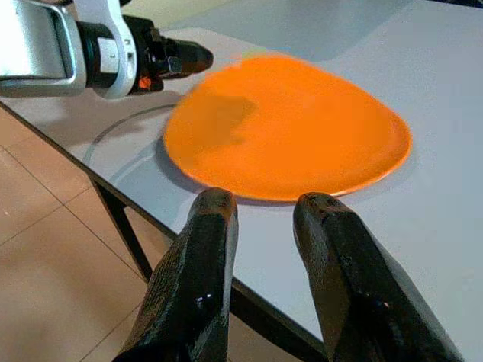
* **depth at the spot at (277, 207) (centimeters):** 23.4
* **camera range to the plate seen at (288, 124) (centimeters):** 31.7
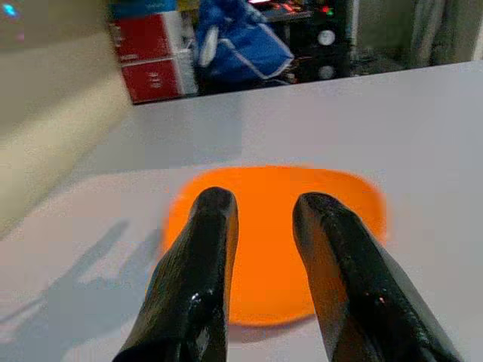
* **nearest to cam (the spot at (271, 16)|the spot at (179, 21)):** spot at (179, 21)
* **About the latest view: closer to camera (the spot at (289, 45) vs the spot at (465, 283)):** spot at (465, 283)
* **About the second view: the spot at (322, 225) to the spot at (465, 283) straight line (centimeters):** 21.2
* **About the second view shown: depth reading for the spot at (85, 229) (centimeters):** 35.9
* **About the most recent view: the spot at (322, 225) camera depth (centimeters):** 7.8
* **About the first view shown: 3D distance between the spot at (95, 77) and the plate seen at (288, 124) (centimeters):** 18.1
